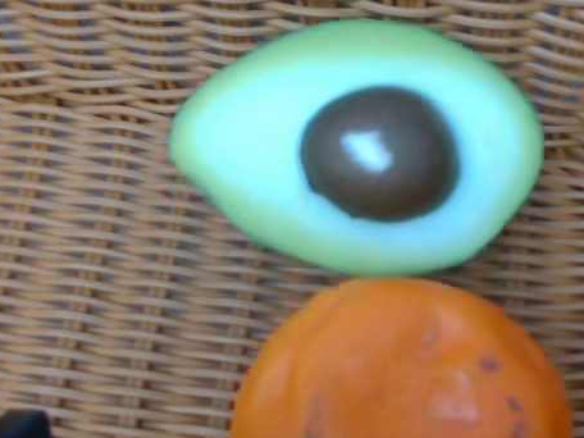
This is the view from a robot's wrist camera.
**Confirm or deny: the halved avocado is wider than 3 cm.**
yes

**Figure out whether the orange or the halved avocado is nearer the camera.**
That would be the orange.

